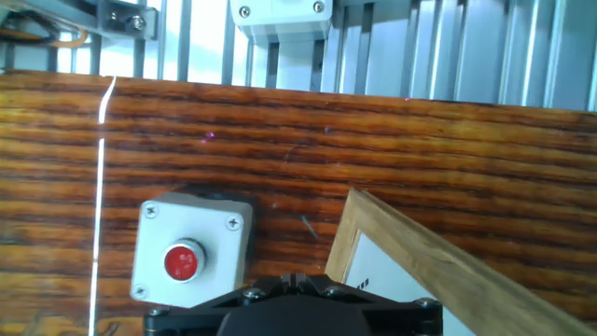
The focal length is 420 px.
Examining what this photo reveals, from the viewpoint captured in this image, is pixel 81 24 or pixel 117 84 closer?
pixel 81 24

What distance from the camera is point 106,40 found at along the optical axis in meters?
0.374

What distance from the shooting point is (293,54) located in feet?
1.213

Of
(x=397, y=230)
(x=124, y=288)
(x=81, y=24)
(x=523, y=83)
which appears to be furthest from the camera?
(x=124, y=288)

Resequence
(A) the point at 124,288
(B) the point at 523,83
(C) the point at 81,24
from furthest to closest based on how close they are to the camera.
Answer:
1. (A) the point at 124,288
2. (B) the point at 523,83
3. (C) the point at 81,24

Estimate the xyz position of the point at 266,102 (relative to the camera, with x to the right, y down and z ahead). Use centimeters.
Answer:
(-3.1, -5.5, 37.3)

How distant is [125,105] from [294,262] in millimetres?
207

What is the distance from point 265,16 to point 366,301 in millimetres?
220

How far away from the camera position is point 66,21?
1.012 ft

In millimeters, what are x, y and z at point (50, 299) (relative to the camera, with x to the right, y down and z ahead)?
(-233, 125, 393)

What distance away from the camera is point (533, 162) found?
0.368 m

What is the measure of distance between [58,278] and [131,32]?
0.234 meters

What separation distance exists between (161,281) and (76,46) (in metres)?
0.223

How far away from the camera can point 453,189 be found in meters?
0.372

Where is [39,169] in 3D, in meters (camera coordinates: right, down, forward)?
(-0.237, 0.005, 0.383)

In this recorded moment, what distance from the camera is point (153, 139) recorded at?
378mm

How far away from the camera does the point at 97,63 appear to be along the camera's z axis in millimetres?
375

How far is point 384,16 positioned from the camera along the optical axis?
1.196ft

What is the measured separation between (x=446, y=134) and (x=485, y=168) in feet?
0.148

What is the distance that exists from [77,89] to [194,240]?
0.190 m

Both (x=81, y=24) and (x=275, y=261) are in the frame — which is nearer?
(x=81, y=24)

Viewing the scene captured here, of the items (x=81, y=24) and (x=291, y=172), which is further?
(x=291, y=172)

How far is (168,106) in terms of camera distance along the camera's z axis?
376 mm
